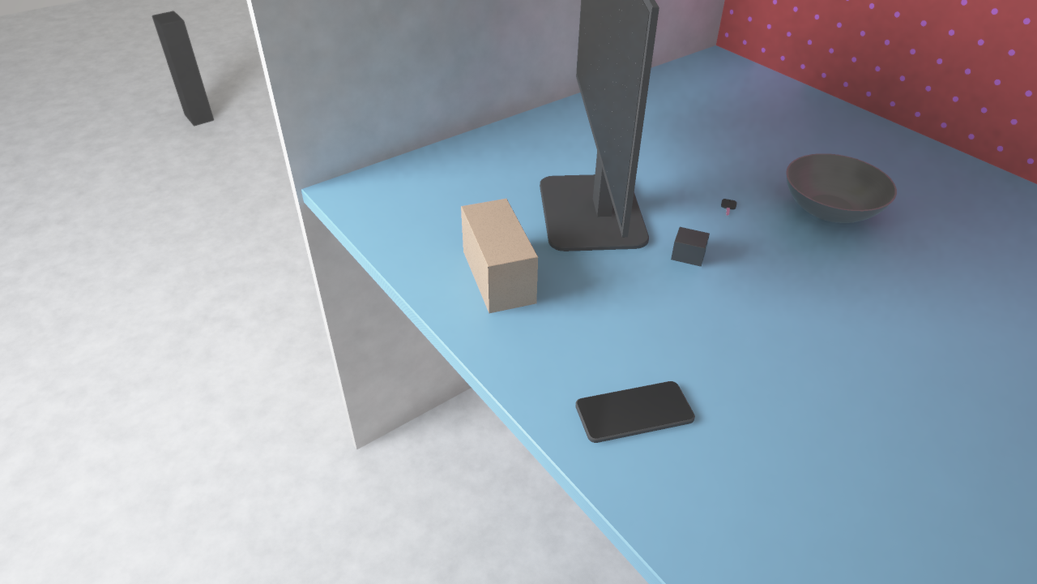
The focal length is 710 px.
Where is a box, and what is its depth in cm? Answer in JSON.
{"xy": [499, 255], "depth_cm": 102.6}
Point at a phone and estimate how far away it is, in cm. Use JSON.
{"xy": [633, 411], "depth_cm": 92.1}
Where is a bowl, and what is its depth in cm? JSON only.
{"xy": [839, 187], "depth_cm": 131.2}
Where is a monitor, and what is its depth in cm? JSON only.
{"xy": [614, 127], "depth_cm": 100.8}
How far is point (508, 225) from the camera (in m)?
1.082
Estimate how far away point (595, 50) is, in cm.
114.3
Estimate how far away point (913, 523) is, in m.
0.814
